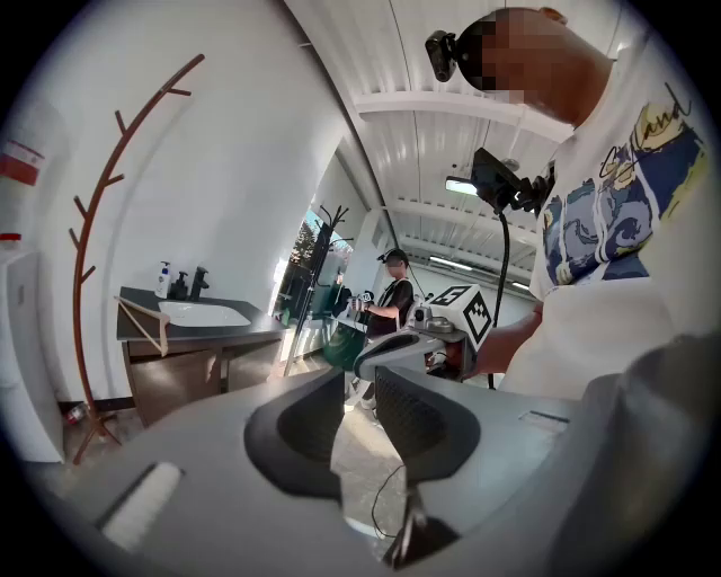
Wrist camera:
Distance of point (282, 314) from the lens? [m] 1.670 m
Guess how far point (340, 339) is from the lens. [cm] 204.5 cm
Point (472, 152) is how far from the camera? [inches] 53.7 in
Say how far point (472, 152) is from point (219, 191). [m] 2.295 m
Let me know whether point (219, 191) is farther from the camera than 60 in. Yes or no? no
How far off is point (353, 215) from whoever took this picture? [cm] 255.7 cm
